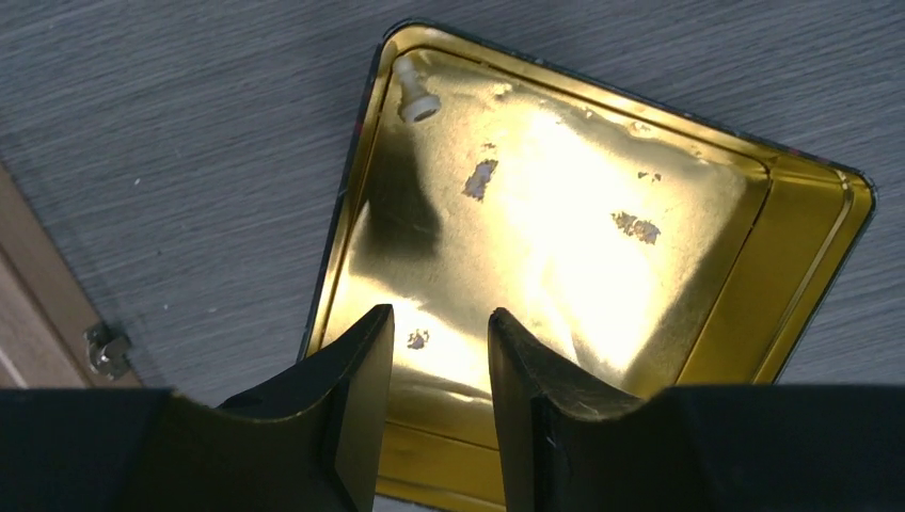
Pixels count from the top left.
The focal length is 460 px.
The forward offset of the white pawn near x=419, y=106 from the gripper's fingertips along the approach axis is 8.3 centimeters.
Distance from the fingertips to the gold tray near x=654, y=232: 11.3 centimeters.
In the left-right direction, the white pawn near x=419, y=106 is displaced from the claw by 0.7 centimeters left.
